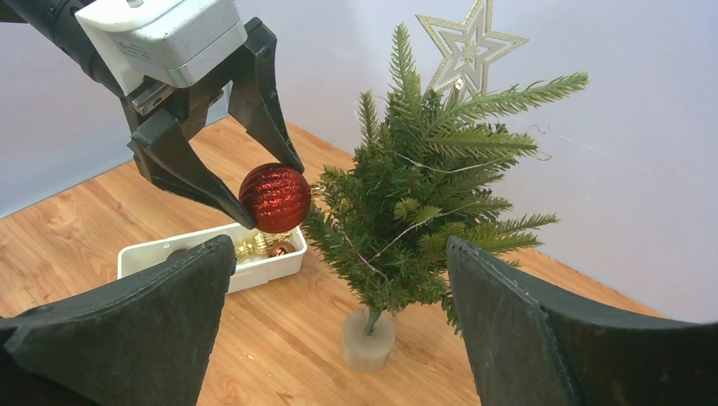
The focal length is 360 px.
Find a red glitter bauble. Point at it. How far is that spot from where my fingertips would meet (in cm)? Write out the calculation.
Where the fingertips would meet: pixel (340, 245), depth ≈ 14.9 cm
Red glitter bauble: pixel (275, 192), depth ≈ 27.5 cm
Ahead = object depth − fingertip depth = 27.5 − 14.9 = 12.6 cm
Right of the fingertips ≈ -5.4 cm
Down from the fingertips ≈ -2.4 cm
Distance = √(ahead² + right² + down²) = √(12.6² + (-5.4)² + (-2.4)²) = 13.9 cm
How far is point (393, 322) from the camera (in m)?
0.570
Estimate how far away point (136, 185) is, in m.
0.730
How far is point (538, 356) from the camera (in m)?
0.076
